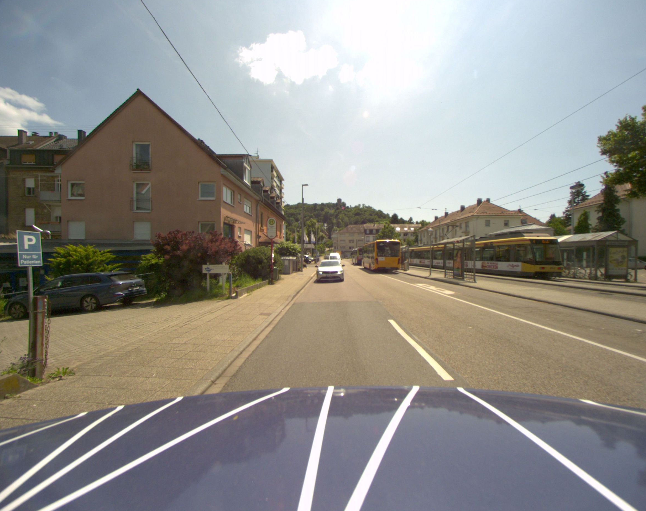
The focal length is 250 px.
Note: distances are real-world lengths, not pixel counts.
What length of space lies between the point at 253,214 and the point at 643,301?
81.4 ft

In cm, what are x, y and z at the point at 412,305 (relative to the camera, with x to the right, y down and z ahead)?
(290, 162, 799)

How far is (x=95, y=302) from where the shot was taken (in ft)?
30.8

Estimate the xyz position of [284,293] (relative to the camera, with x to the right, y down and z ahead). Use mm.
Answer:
(-1697, 1700, 11327)

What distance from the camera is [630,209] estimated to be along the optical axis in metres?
35.0

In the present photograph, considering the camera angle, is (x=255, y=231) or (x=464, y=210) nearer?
(x=255, y=231)

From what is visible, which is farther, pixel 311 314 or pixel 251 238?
pixel 251 238

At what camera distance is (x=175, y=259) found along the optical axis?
10.2 m

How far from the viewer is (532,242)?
16.7 meters

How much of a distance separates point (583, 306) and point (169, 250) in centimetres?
1436

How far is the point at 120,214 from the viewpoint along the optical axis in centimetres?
1795

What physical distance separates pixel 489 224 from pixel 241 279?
56641 millimetres

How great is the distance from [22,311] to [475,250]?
17.2 m

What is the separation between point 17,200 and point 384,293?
140 ft

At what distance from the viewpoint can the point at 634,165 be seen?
533 inches

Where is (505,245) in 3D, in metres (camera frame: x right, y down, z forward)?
(16.30, -0.90, 21.97)

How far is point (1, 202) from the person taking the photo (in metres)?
29.8

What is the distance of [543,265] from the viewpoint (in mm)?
15903

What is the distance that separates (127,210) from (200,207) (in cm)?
508

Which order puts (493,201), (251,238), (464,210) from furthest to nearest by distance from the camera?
(464,210)
(493,201)
(251,238)

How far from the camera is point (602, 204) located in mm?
35810

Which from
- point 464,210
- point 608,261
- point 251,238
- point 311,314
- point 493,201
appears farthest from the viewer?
point 464,210

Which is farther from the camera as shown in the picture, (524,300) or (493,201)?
(493,201)
